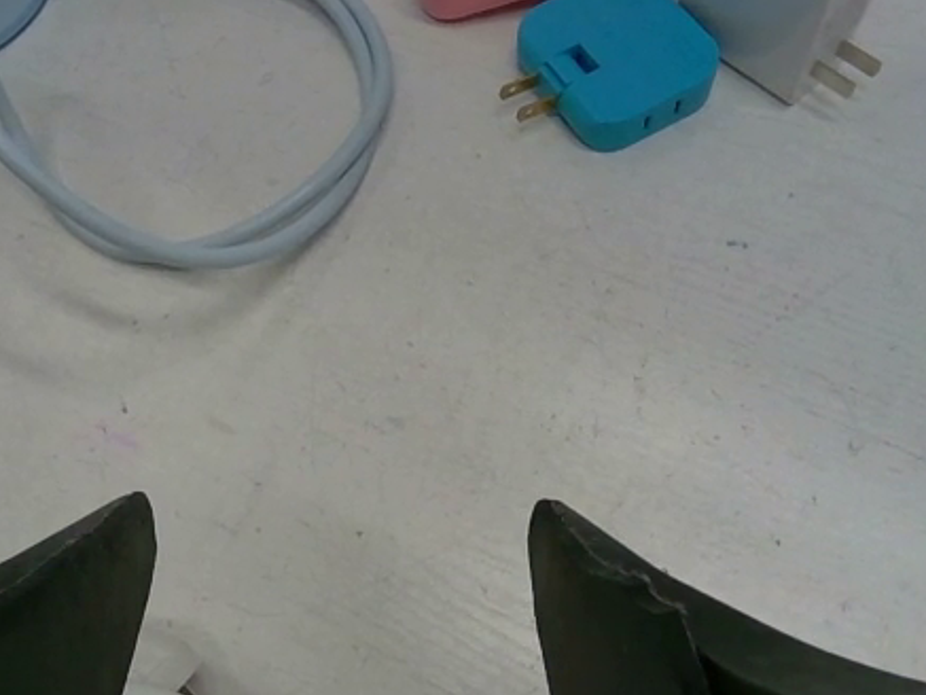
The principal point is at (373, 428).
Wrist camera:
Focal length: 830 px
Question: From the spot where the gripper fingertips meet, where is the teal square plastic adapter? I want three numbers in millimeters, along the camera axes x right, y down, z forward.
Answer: [94, -148, 147]

